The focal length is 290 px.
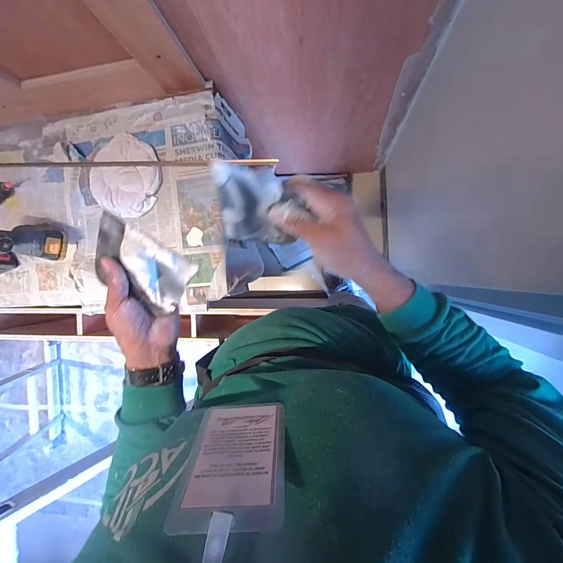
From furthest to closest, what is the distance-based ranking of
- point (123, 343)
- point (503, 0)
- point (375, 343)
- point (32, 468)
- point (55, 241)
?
1. point (32, 468)
2. point (55, 241)
3. point (503, 0)
4. point (375, 343)
5. point (123, 343)

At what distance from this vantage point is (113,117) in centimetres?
75.9

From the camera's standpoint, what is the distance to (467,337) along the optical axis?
12.83 inches

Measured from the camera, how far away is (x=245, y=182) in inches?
11.89

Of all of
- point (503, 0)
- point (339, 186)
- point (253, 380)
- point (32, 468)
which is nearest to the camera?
point (253, 380)

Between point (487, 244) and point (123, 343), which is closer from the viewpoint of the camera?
point (123, 343)

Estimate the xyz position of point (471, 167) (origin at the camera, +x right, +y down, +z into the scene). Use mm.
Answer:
(393, -236, 603)

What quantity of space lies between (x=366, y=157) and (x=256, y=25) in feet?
2.528

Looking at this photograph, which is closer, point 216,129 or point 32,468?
point 216,129

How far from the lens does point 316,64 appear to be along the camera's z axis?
0.682 m

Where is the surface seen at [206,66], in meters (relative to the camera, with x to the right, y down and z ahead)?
(-0.170, -0.487, 0.659)

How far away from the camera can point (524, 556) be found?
0.142 metres

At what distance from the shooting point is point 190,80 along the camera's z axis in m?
0.686

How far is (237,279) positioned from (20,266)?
62.6cm

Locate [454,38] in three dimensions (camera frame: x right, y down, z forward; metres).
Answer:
(0.362, -0.510, 0.611)

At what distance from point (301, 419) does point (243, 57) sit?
0.737m

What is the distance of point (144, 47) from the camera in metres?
0.578

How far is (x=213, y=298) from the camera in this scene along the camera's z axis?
736 millimetres

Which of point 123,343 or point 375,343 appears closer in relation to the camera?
point 123,343

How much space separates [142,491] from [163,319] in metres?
0.198

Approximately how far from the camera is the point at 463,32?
58.8 centimetres

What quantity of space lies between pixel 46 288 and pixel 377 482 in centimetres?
97.2

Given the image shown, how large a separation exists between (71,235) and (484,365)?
3.120ft
